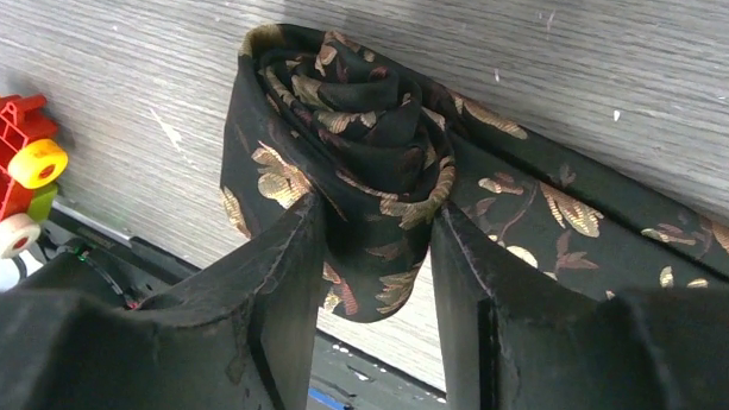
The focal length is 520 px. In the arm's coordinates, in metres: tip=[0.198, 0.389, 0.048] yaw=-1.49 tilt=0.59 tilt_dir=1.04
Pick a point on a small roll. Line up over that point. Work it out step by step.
Small roll: pixel (359, 124)
Where the gripper would land: (376, 210)
Gap right in the picture: about -0.004 m
Gap up in the picture: about 0.028 m
Picture right, in the arm's axes = (cos(yaw), sin(yaw)) = (cos(-1.49), sin(-1.49)) = (0.081, -0.997)
Picture up, in the arm's axes = (-sin(yaw), cos(yaw)) = (0.997, 0.081)
Move = gap right * picture right + gap up * picture up = -0.004 * (0.081, -0.997) + 0.028 * (0.997, 0.081) = (0.028, 0.006) m
Target = tip + move = (0.198, 0.389) + (0.028, 0.006) = (0.226, 0.395) m
Length of the move = sqrt(0.028^2 + 0.006^2) = 0.029 m
Lined up before the move (within 0.02 m)? 0.029 >= 0.02, so no
